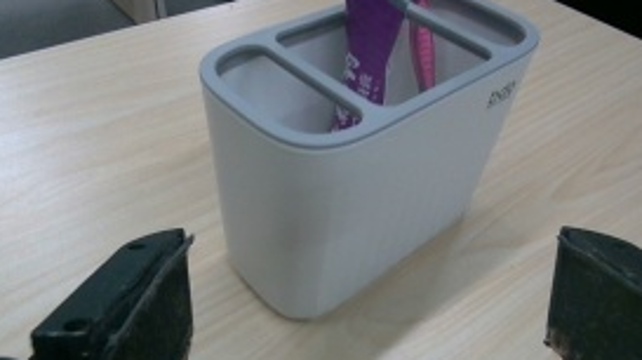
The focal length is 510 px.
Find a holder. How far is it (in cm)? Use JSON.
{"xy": [363, 163], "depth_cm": 17.9}
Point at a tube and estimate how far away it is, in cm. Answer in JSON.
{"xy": [375, 20], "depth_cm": 21.3}
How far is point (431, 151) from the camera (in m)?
0.210
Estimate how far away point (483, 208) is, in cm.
31.8
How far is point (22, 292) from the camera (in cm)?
24.6
